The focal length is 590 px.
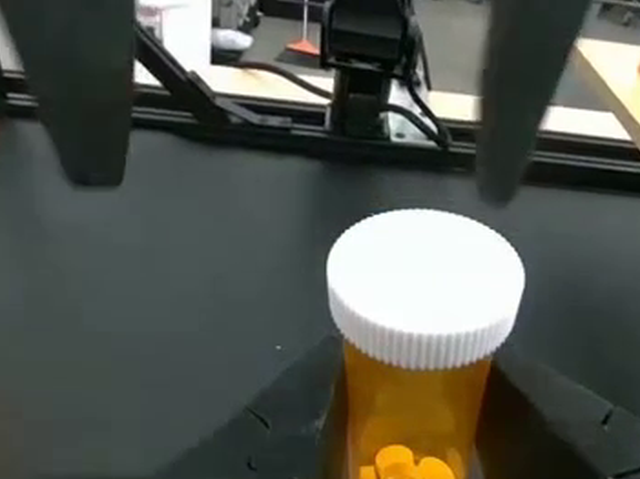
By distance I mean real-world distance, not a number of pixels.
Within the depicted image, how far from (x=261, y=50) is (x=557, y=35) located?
2.917 metres

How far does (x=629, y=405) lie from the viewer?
0.376 m

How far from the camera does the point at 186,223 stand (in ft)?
1.561

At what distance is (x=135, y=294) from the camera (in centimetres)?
41.0

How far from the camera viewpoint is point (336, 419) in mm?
80

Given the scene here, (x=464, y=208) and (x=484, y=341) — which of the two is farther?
(x=464, y=208)

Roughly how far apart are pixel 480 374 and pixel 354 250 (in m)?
0.026

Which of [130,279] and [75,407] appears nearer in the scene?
[75,407]

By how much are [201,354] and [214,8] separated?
2535mm

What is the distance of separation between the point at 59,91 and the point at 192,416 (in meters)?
0.285

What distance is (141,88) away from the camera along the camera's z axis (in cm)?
60.9

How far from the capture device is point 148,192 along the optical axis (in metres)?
0.504

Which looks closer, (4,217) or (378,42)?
(4,217)

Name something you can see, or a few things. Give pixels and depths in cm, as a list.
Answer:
- orange bottle (422, 387): 8.1 cm

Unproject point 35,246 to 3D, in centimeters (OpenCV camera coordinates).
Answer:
(-20.7, 0.6, 43.8)

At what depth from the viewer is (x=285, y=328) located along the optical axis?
0.400 metres

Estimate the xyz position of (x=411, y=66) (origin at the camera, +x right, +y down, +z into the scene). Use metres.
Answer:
(0.084, -0.158, 0.538)

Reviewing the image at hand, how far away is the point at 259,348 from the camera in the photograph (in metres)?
0.383
